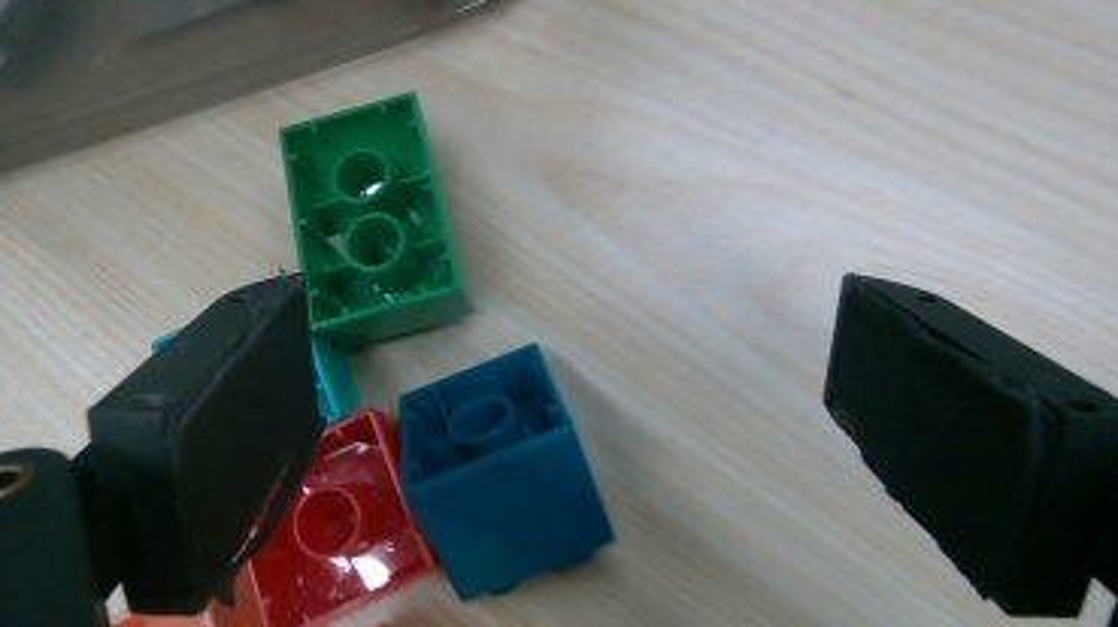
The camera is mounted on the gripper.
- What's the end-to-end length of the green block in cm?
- 5.1 cm
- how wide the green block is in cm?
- 3.2 cm
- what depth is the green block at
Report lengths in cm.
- 13.9 cm
